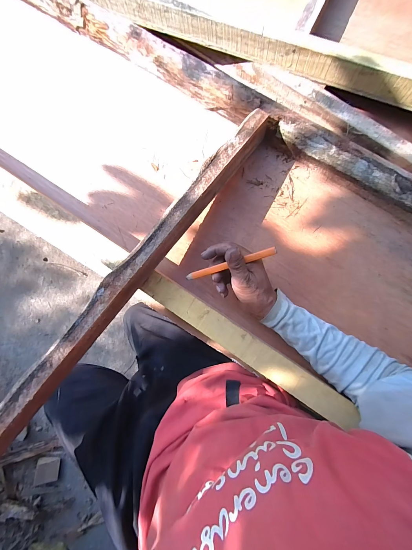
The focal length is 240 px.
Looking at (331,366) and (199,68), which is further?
(199,68)

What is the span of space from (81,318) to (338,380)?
0.400 meters

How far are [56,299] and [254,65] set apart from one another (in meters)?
0.894

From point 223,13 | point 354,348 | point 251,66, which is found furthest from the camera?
point 251,66

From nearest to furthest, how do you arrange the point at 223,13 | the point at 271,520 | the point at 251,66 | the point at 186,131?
the point at 271,520 → the point at 186,131 → the point at 223,13 → the point at 251,66

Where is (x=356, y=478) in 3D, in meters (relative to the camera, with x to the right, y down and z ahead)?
(0.119, 0.161, 0.187)

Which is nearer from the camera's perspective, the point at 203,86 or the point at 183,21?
the point at 203,86

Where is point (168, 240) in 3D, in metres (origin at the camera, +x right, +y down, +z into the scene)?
(-0.060, -0.056, 0.381)

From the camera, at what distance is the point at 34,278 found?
0.782 m

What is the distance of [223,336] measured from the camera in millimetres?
399

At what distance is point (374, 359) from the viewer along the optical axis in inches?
13.35

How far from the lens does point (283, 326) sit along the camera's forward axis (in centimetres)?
36.5

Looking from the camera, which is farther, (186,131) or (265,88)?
(265,88)

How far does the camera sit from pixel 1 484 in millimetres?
665

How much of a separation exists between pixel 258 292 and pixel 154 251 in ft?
0.558

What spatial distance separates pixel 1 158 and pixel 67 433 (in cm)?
57.8

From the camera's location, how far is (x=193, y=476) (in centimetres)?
29.9

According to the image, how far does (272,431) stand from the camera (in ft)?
0.932

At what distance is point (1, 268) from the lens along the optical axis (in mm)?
783

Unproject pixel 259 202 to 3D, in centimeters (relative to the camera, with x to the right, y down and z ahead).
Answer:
(10.4, -14.1, 46.2)

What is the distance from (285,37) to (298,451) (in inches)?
31.15

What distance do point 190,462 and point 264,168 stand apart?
1.661ft

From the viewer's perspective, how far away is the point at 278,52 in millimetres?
568
